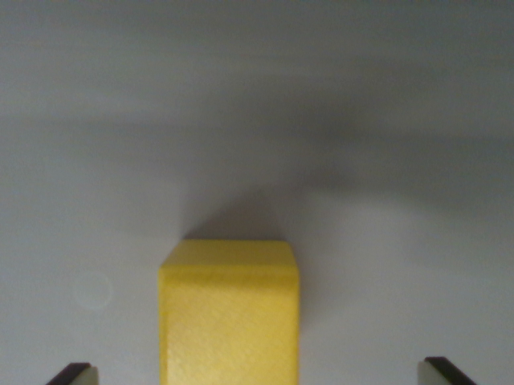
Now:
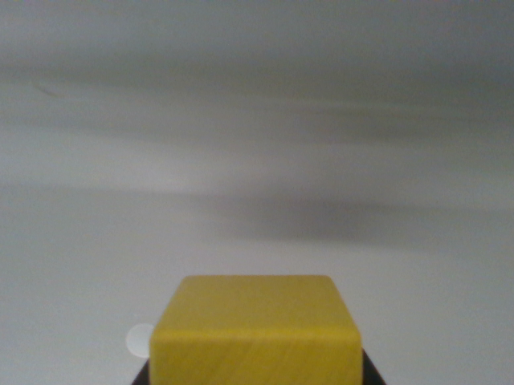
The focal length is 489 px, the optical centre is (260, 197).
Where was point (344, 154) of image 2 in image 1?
[305, 79]
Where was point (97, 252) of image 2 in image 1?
[38, 192]
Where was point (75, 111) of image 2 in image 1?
[10, 35]
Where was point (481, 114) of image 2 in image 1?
[453, 32]
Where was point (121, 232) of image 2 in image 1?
[64, 169]
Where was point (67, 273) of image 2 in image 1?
[6, 215]
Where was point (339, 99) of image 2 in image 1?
[298, 18]
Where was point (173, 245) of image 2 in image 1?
[121, 183]
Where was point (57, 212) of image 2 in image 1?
out of view
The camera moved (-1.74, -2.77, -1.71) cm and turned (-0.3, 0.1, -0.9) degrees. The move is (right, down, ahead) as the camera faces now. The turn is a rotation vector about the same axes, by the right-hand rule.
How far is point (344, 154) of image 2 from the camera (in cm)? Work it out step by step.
In image 1: (305, 79)
Lens distortion: small
Corrected for the turn = (305, 79) rotated by (0.3, -0.1, 0.9) degrees = (306, 77)
Parallax in y = 77 - 154 = -77 px
Pixels from centre = 77 - 197 = -120 px
Depth = (focal length × move down - pixels from centre × move ahead) / parallax = (489 × (-2.77) - (-120) × (-1.71)) / (-77) = (-1354.53 - 205.2) / (-77) = -1559.73 / (-77) = 20.3 cm
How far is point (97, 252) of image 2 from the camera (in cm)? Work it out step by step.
In image 1: (38, 192)
Lens distortion: small
Corrected for the turn = (38, 192) rotated by (0.3, -0.1, 0.9) degrees = (37, 186)
Parallax in y = 186 - 252 = -66 px
Pixels from centre = 186 - 197 = -11 px
Depth = (focal length × move down - pixels from centre × move ahead) / parallax = (489 × (-2.77) - (-11) × (-1.71)) / (-66) = (-1354.53 - 18.81) / (-66) = -1373.34 / (-66) = 20.8 cm
